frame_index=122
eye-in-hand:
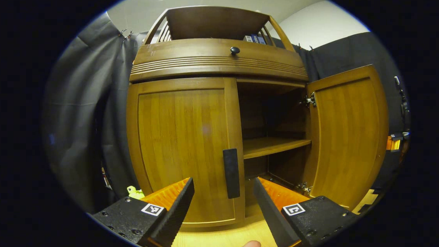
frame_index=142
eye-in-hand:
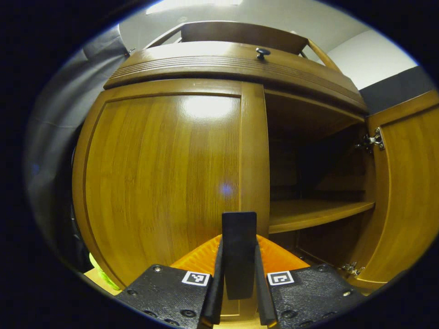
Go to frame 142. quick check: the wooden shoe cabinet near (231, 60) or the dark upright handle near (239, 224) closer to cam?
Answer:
The closer one is the dark upright handle.
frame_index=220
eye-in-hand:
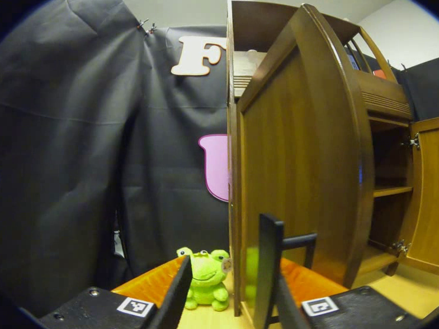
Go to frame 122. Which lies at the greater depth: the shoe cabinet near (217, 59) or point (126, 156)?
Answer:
The more distant is point (126, 156).
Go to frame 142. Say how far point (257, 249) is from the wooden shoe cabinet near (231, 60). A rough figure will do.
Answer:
approx 270 mm
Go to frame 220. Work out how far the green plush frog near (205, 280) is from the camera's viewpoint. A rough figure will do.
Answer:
Looks like 363 mm.
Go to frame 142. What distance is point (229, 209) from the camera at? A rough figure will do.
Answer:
The depth is 137 mm.
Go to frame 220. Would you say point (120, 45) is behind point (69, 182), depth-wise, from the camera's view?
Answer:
yes
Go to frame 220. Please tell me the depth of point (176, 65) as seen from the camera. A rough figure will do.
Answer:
698 mm or so.
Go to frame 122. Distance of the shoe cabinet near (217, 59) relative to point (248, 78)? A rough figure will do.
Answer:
I get 86 mm.
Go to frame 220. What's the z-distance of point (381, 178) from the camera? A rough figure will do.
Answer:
Approximately 470 mm.
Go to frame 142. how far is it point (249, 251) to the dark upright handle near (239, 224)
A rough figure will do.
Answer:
I'd say 29 mm.
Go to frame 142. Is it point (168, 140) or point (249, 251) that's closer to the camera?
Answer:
Point (249, 251) is nearer the lens.
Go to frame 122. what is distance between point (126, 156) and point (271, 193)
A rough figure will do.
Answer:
717 mm or so.
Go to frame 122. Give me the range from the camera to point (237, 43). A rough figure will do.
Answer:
Close to 262 mm.
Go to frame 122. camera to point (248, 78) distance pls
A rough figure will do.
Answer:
263 mm.
